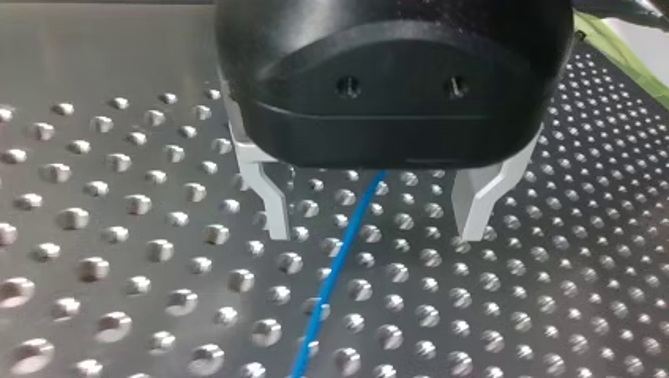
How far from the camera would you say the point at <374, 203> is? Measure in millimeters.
The depth is 209 millimeters.
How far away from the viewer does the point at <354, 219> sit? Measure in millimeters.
Somewhere near 197 millimeters.
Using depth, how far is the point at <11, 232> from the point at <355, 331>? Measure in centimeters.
Estimated: 11.2 centimeters.
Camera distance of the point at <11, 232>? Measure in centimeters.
The camera is 14.4 centimeters from the point at <11, 232>.
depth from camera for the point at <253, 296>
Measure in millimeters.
The camera is 160 millimeters from the point at <253, 296>.
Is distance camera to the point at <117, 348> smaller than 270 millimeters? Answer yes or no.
Yes.
